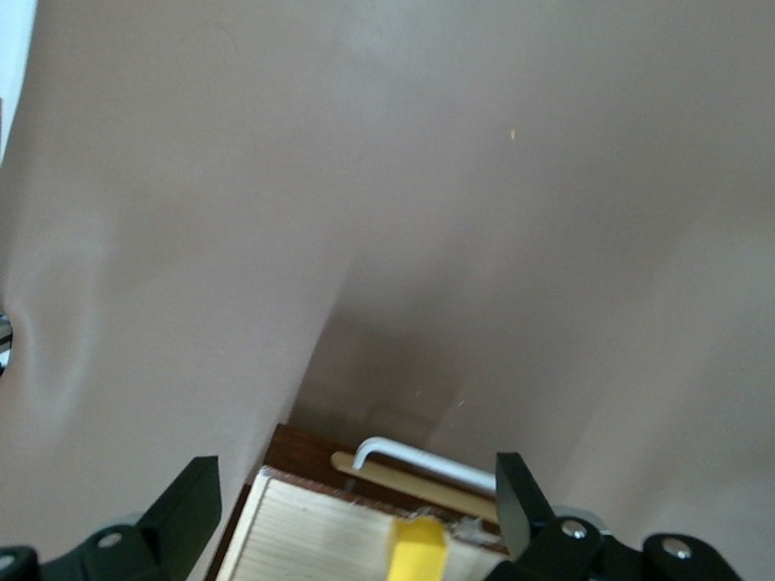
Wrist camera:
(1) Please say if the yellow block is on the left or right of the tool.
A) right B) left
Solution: A
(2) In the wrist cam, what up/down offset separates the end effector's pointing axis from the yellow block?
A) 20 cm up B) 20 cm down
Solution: B
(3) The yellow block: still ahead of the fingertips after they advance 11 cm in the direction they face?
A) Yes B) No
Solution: A
